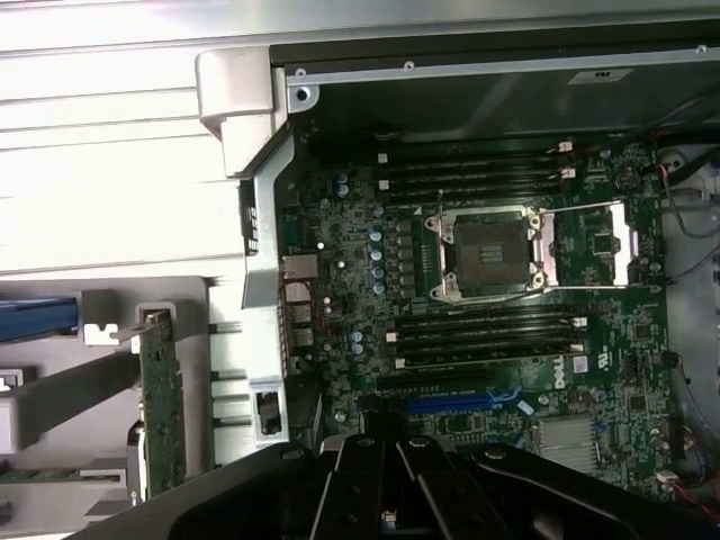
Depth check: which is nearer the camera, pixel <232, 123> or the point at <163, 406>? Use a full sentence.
Of pixel <232, 123> and the point at <163, 406>, the lower depth value goes to pixel <232, 123>.
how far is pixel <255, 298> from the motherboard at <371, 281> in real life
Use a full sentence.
Measured in 3D, the distance from the motherboard at <371, 281> to pixel <255, 298> is 15.8 cm.
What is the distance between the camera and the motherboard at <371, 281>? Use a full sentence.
In camera coordinates, the motherboard at <371, 281> has a depth of 35.3 cm.
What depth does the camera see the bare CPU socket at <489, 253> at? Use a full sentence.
The camera depth at the bare CPU socket at <489, 253> is 35.4 cm.
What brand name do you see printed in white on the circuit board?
It says DELL.
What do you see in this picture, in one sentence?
I see the inside of an open computer case with a green motherboard, and a grey holder with circuit boards off to the left.
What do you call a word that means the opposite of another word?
It's called an antonym.
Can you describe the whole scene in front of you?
I'm looking down into an open metal computer case with a green motherboard inside, which has a CPU socket with its metal frame swung open and memory slots on both sides of it. To the left are a bright, ridged pale surface and a grey holder with circuit boards standing in it. My black gripper is at the bottom of the view.
